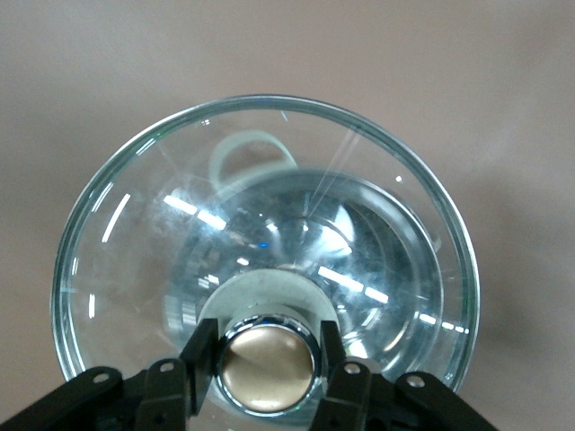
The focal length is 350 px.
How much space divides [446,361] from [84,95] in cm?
42.4

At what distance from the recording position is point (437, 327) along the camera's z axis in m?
0.199

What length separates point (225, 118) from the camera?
21.2 cm

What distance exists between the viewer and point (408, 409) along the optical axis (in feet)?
0.333

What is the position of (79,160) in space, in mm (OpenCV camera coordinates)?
(-239, -67, 392)

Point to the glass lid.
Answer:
(136, 233)

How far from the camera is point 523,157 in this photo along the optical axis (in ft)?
1.333

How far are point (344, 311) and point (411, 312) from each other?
0.130 ft

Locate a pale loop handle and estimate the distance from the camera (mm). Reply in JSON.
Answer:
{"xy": [247, 148], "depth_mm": 216}

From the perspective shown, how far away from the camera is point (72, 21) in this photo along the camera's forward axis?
367 millimetres

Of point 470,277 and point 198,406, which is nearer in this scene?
point 198,406

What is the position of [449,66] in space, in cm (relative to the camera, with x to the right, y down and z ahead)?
(17.8, -17.1, 38.7)

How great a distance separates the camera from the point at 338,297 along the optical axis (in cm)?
20.8

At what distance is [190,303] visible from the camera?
0.201m

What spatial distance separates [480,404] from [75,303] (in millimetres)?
497

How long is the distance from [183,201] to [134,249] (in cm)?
4.0

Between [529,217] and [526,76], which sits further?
[529,217]

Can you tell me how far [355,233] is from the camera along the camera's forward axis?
0.667ft

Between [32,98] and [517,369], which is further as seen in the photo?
[517,369]
